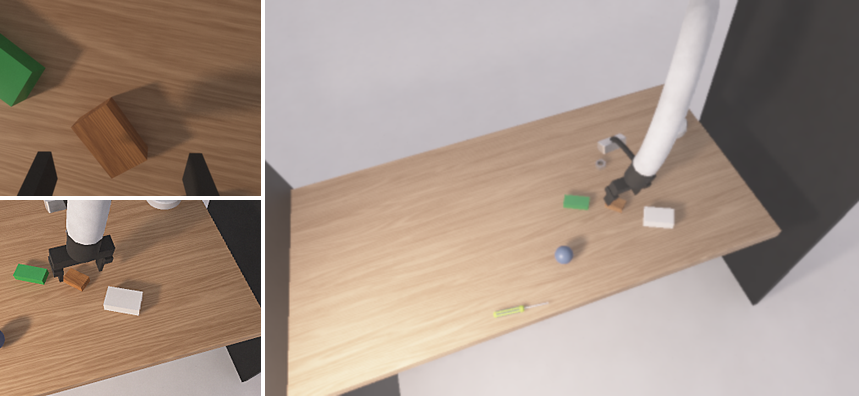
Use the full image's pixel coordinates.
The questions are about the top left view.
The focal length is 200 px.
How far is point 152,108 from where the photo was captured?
140mm

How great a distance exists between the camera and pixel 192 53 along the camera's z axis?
0.126 meters

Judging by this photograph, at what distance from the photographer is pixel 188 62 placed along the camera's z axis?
0.421 ft

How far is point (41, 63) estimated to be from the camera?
0.459 ft

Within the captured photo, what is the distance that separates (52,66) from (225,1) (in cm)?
11.4

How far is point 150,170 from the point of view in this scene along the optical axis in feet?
0.509

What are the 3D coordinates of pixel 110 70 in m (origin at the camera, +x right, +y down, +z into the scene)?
(-0.013, -0.018, 0.136)

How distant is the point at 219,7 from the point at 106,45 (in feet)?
0.232

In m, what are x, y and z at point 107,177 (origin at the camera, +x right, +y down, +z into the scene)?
(-0.018, 0.063, 0.162)

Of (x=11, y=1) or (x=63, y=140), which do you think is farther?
(x=63, y=140)

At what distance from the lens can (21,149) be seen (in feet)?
0.536

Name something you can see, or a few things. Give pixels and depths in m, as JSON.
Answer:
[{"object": "block", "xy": [111, 138], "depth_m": 0.132}]

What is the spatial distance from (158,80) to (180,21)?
38mm

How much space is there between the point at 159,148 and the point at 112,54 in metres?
0.074

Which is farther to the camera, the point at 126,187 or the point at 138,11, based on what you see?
the point at 126,187

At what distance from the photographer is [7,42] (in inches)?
5.24

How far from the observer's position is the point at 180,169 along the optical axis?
15.2cm
